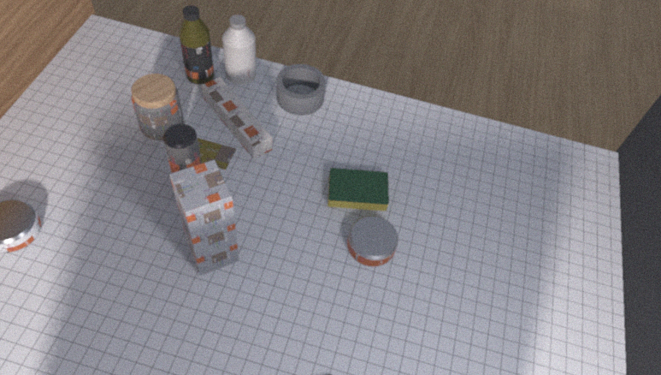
**Looking from the camera, how much further away is the surface at [315, 93] than the can at [9, 225]?**
20.4cm

**closer one? the bottle at [196, 47] / the surface at [26, 220]**
The surface at [26, 220]

**Which object has the greater depth, the surface at [427, 16] or the surface at [370, 157]?**
The surface at [427, 16]

**Estimate the distance from the camera to the surface at [84, 89].**
113.0cm

